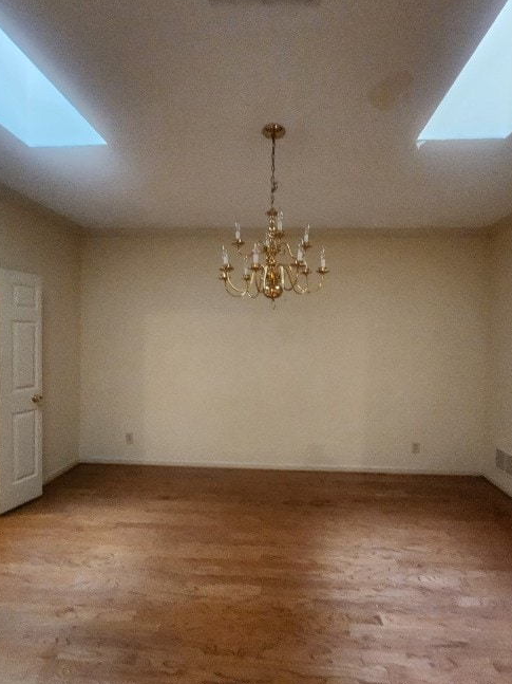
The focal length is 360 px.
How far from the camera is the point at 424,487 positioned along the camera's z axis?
3.83 meters

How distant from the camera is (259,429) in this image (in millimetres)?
4426

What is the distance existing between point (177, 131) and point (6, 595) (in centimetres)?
305

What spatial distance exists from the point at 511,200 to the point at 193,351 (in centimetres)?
368

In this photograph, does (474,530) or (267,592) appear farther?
(474,530)

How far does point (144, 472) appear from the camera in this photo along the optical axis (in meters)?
4.35

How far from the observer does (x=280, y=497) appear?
11.9ft

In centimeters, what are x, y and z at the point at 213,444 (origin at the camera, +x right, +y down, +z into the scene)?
(-52, 129, 448)

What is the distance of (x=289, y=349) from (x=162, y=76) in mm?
3073

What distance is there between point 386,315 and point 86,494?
3.87 metres

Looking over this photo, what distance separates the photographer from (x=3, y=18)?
5.14 ft

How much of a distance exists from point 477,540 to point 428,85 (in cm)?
320

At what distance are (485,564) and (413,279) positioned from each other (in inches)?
117

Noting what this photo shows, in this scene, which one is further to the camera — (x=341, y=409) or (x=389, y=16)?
(x=341, y=409)

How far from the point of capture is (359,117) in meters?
2.05

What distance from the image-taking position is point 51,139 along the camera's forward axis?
2565mm

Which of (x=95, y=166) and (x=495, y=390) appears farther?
(x=495, y=390)

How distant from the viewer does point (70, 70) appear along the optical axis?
1.81m

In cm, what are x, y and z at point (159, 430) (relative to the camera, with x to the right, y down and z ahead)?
(-120, 112, 455)

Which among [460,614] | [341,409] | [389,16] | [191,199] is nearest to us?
[389,16]

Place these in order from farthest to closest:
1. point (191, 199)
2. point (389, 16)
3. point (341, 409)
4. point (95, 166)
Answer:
point (341, 409), point (191, 199), point (95, 166), point (389, 16)

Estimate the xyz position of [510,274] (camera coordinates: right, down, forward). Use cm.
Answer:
(275, -72, 375)

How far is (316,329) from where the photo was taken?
437cm
